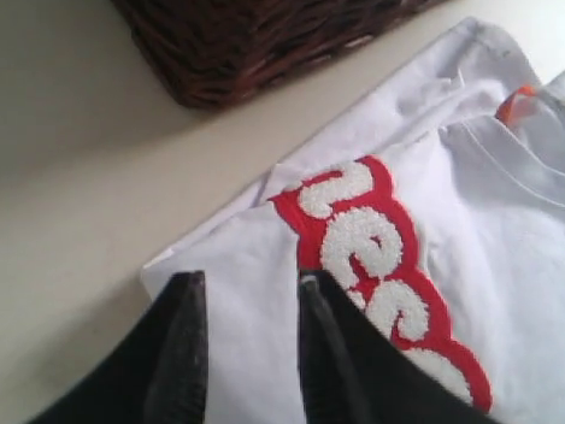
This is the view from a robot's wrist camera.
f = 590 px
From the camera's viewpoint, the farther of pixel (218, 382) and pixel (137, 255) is pixel (137, 255).
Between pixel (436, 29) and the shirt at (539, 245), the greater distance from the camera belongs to pixel (436, 29).
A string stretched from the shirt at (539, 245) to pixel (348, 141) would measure 12.7 cm.
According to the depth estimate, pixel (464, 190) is 37.1 cm from the camera.
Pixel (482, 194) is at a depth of 37.2 cm.
